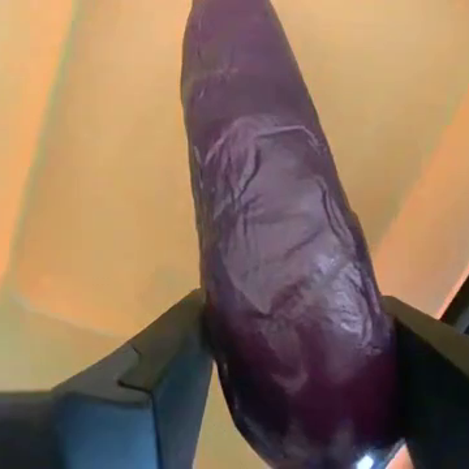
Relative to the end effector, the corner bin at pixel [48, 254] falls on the left.
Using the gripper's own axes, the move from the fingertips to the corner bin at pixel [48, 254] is 0.118 m to the left, 0.028 m down and 0.100 m forward.
